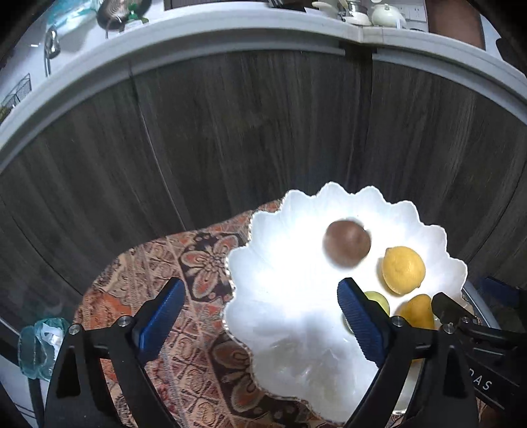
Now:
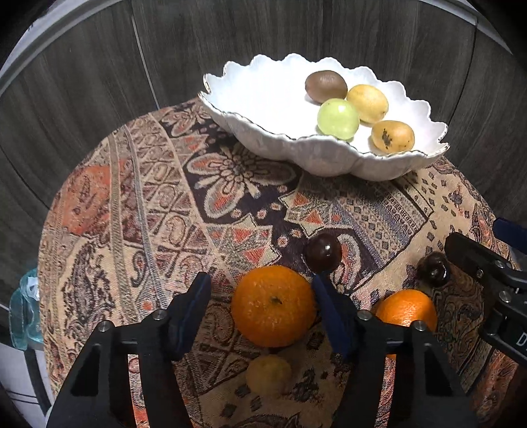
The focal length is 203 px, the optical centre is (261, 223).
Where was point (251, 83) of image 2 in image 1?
[280, 240]
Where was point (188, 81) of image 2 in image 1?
[209, 189]
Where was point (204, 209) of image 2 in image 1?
[231, 403]
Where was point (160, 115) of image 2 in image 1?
[180, 247]
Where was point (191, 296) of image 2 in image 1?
on the gripper
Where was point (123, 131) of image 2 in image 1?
[140, 256]
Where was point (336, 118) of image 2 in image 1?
hidden
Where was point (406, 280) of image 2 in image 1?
out of view
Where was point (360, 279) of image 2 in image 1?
out of view
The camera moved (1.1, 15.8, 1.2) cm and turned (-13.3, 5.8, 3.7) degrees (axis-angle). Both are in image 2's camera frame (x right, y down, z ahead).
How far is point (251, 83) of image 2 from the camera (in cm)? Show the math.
Same point in image 1: (280, 240)
Lens distortion: too large to triangulate
Estimated depth ≈ 23.4 cm
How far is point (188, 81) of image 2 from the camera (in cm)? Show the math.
Same point in image 1: (209, 189)
Lens distortion: too large to triangulate
Estimated depth ≈ 33.0 cm
